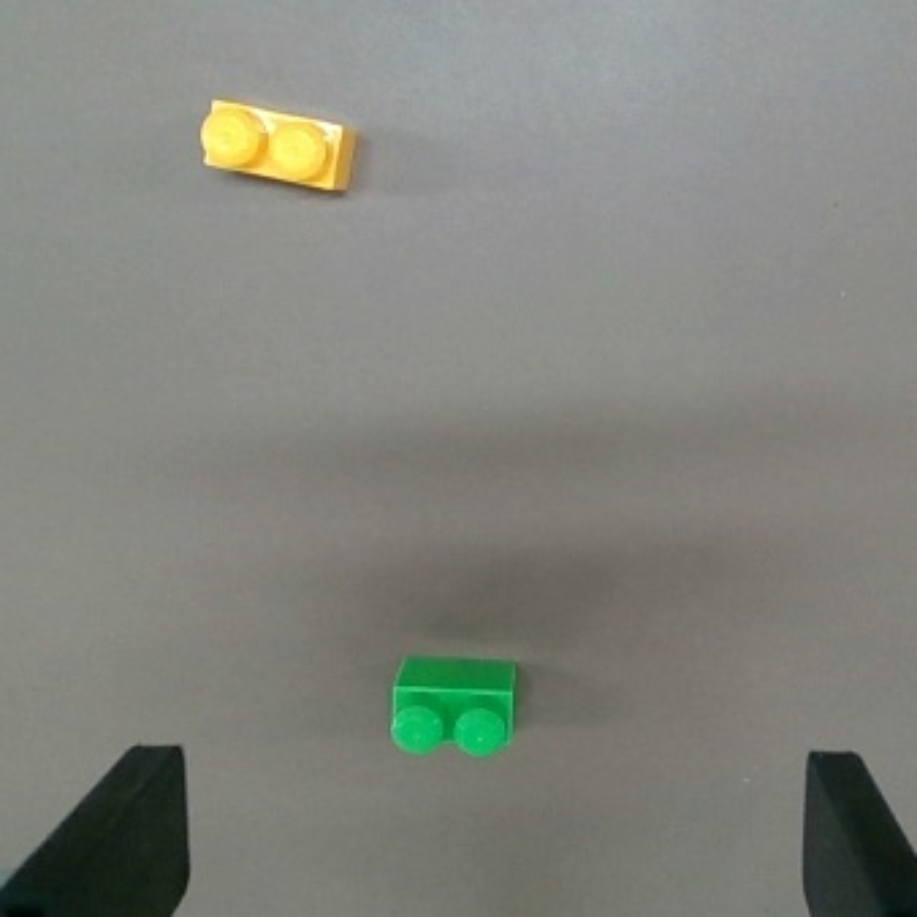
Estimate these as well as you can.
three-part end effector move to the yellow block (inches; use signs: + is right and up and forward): [-5.2, 5.6, 13.1]
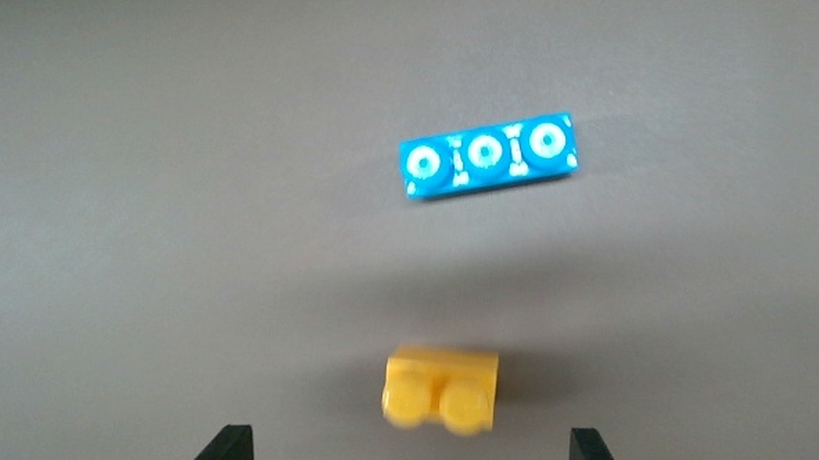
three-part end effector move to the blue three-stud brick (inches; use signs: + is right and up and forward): [2.1, 3.8, 4.7]
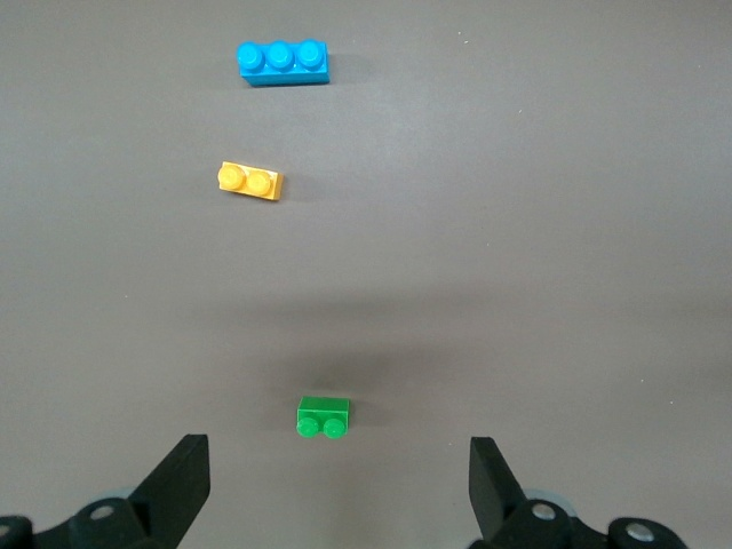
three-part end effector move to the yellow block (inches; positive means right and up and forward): [-5.0, 5.6, 13.3]
